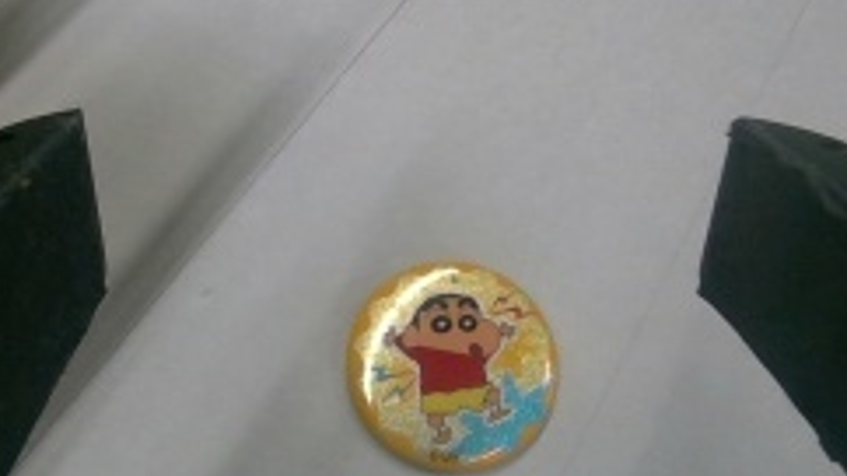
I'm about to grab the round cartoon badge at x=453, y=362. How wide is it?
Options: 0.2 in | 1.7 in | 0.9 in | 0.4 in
1.7 in
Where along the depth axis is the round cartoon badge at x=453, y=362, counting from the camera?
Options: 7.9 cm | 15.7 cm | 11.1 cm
15.7 cm
